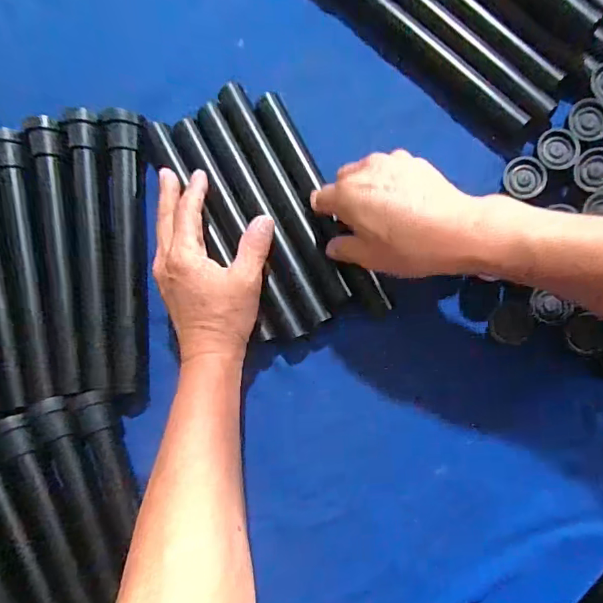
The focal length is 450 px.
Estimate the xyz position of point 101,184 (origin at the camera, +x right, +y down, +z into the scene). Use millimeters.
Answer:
(-170, -96, 458)

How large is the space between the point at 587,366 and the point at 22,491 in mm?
486

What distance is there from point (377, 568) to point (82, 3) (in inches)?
24.28

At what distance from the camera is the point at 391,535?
0.37m

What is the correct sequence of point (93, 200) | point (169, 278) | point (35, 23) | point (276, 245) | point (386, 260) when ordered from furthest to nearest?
1. point (35, 23)
2. point (93, 200)
3. point (276, 245)
4. point (169, 278)
5. point (386, 260)

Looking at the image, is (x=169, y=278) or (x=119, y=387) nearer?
(x=169, y=278)

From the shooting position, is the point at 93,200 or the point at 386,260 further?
the point at 93,200

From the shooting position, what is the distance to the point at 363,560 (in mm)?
369

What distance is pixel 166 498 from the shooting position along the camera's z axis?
0.28 metres

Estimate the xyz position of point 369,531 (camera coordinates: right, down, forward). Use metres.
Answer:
(0.063, 0.210, 0.376)

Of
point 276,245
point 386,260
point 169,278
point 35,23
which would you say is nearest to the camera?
point 386,260

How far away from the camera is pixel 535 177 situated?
36.8cm

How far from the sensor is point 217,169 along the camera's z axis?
1.443ft

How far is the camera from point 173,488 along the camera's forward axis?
0.29 meters

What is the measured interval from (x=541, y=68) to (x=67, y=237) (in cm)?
43.9

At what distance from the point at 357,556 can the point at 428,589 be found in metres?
0.07

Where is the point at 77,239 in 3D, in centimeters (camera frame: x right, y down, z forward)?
(-19.2, -4.7, 45.3)

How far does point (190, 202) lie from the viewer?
38.9 cm

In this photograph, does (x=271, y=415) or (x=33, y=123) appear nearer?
(x=271, y=415)

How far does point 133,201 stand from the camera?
1.489ft

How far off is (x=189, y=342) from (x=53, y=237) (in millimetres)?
176

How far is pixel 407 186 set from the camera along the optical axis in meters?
0.31

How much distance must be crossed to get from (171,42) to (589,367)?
0.52 meters
